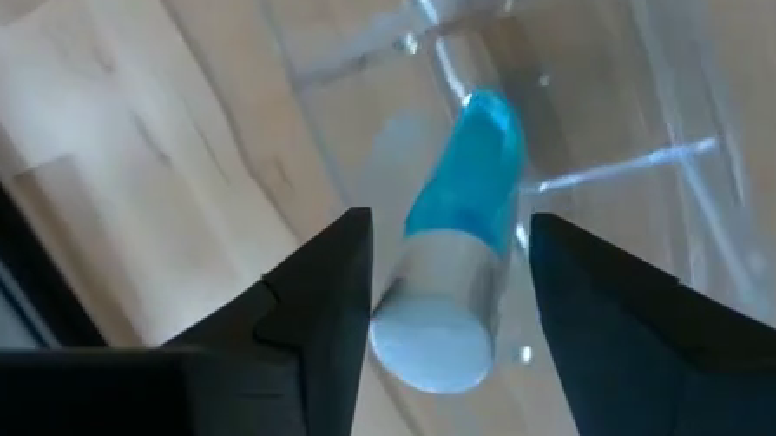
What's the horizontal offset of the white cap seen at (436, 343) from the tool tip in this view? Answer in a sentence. The side offset from the fingertips to the white cap seen at (436, 343) works out to 0.5 centimeters to the left.
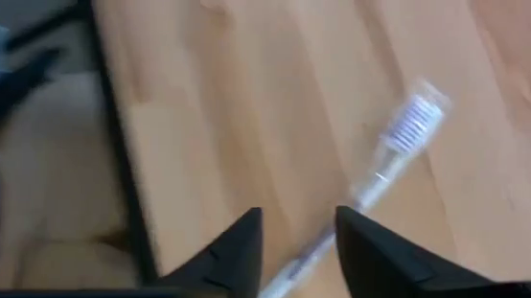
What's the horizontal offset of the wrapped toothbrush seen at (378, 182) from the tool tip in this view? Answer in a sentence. The side offset from the fingertips to the wrapped toothbrush seen at (378, 182) works out to 4.8 centimeters to the right.
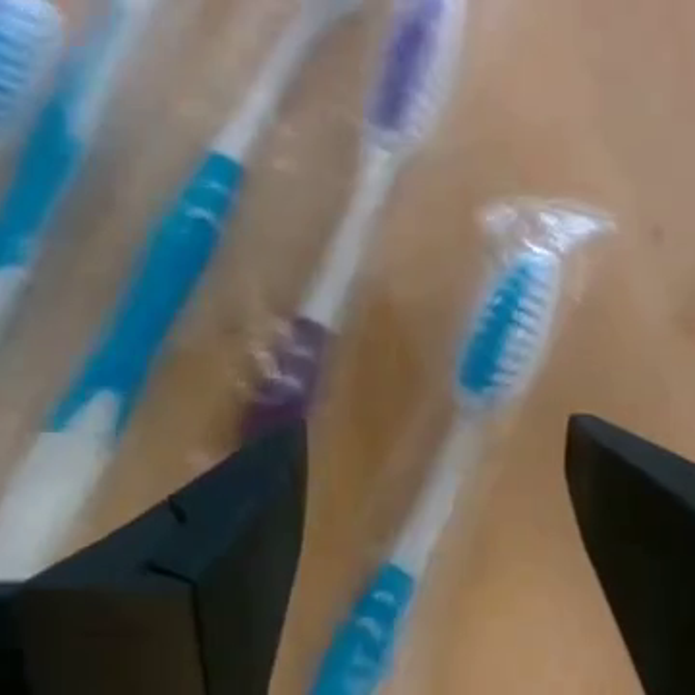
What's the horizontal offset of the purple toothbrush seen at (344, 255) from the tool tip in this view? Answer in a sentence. The side offset from the fingertips to the purple toothbrush seen at (344, 255) works out to 2.0 centimeters to the left.
